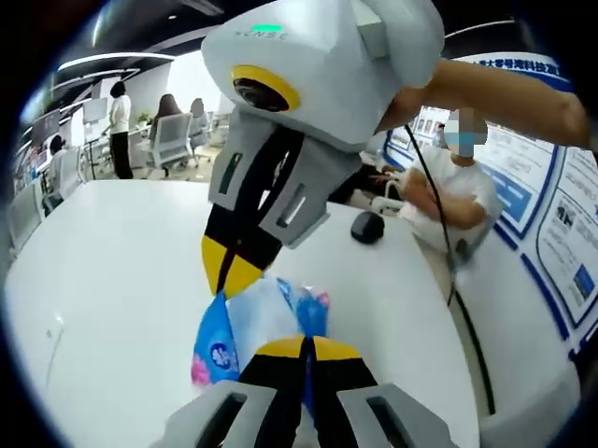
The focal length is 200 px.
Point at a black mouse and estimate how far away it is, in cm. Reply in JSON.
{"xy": [368, 226], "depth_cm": 35.3}
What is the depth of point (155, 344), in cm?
13.9
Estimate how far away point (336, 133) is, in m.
0.070
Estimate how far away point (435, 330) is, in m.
0.219
